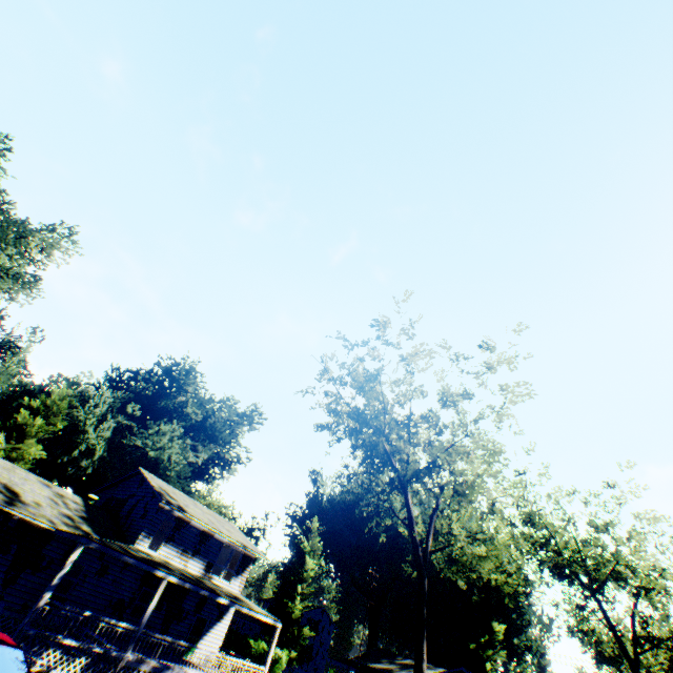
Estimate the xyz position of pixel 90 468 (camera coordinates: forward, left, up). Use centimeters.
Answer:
(3466, 2529, -1359)

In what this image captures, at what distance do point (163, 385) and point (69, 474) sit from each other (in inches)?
578

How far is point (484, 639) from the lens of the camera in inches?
2101

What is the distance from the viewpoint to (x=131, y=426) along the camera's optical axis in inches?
1606

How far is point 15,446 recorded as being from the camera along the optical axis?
29438mm

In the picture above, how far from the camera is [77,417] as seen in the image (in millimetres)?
36156

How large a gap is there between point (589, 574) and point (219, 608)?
39.4 meters

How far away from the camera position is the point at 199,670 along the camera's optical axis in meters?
20.1

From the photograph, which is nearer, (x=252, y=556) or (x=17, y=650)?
(x=17, y=650)

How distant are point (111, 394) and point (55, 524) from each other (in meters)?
29.3

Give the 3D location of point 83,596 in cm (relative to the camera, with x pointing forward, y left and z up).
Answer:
(1917, 1441, -1483)

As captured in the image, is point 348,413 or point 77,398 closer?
point 348,413

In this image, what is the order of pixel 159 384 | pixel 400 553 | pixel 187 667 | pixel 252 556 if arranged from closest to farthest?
pixel 187 667
pixel 252 556
pixel 159 384
pixel 400 553

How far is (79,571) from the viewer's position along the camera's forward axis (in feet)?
63.9

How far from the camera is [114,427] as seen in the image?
39156 millimetres

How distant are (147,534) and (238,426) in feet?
92.5

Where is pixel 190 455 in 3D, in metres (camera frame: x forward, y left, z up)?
(39.78, 17.22, -14.11)

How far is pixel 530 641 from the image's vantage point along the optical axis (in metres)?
60.6

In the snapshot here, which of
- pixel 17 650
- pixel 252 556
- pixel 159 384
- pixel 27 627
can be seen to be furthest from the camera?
pixel 159 384

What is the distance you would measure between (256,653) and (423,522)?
3669 centimetres

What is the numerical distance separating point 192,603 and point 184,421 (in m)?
23.7

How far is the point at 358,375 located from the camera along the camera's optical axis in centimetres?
2445

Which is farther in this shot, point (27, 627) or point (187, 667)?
point (187, 667)
